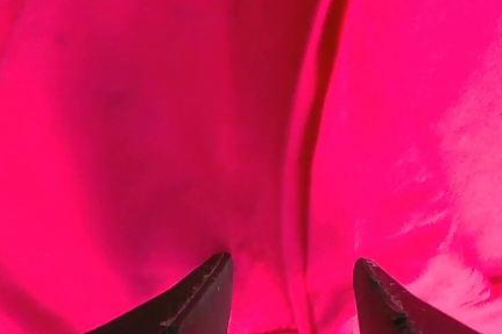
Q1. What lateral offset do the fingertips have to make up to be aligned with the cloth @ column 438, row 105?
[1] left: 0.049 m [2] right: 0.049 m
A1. [2]

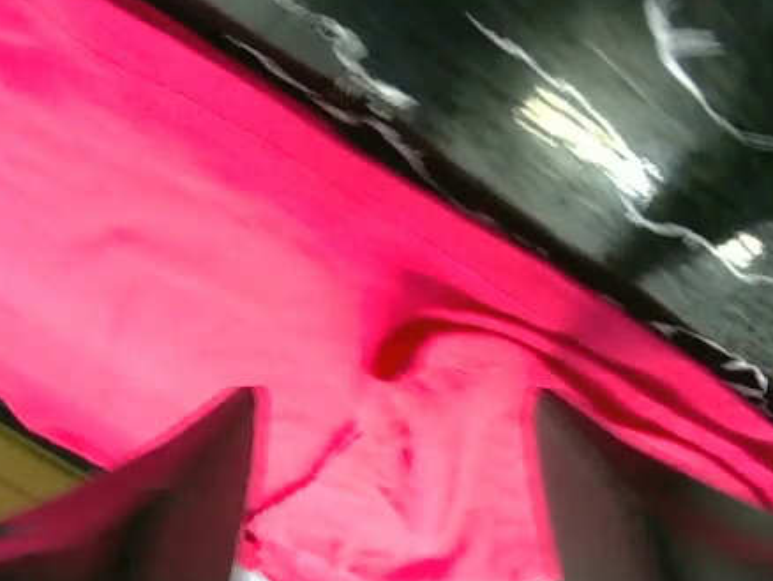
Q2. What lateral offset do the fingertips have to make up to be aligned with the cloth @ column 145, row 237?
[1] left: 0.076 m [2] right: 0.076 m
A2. [1]

